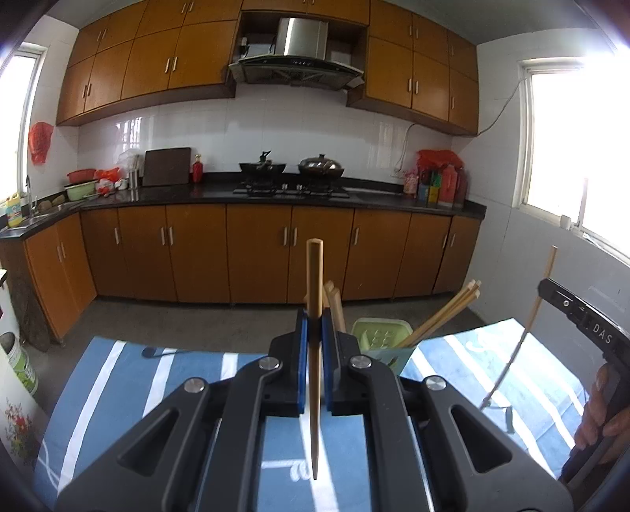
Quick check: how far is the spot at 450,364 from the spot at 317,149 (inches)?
66.9 in
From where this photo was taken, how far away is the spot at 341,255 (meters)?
1.499 m
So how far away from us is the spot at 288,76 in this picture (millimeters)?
1292 mm
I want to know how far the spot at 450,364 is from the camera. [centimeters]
43.3 cm
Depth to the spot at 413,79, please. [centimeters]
128.5 cm
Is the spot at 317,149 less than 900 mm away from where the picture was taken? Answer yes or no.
no
